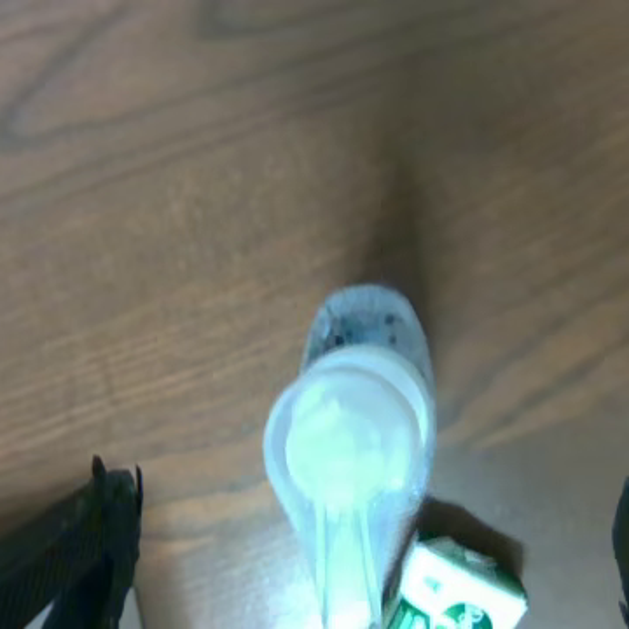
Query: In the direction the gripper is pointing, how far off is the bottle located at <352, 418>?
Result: Around 30 millimeters
